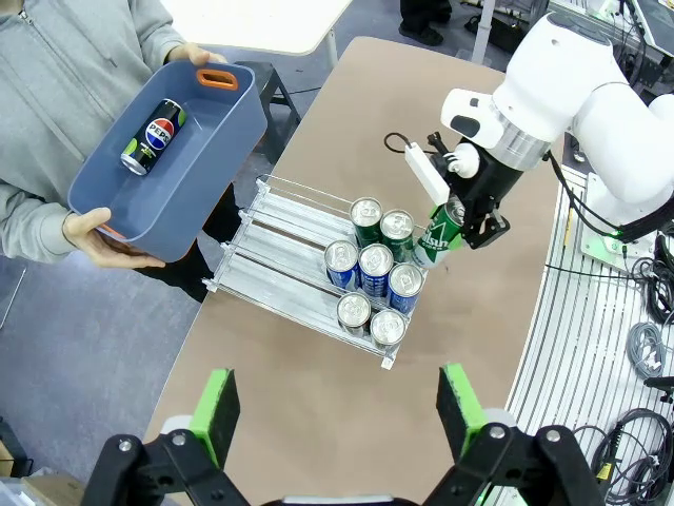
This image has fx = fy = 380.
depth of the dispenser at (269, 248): 73 centimeters
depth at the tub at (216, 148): 49 centimeters
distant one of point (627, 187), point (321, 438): Point (321, 438)
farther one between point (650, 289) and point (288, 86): Point (288, 86)
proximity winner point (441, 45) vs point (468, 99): Point (468, 99)
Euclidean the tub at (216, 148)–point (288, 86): 182 centimeters
